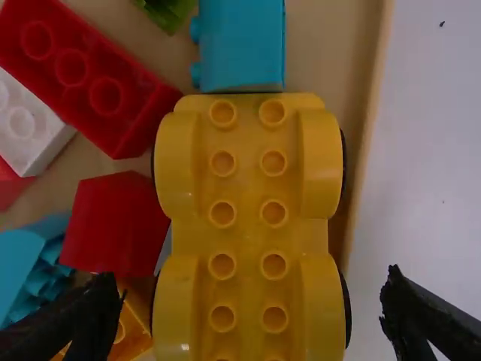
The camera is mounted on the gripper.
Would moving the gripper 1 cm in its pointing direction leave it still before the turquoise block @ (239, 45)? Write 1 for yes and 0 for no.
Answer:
1
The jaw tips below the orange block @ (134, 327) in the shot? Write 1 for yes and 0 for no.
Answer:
0
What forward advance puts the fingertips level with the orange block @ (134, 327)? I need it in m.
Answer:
about 0.006 m
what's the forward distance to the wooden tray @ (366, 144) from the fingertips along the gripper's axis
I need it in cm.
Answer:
about 3.2 cm
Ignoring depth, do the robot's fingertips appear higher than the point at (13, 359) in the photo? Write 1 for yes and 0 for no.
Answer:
1
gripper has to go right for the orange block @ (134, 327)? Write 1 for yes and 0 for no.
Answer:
0
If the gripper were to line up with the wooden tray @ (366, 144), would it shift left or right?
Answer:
right
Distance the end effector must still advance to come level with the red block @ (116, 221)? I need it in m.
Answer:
about 0.012 m
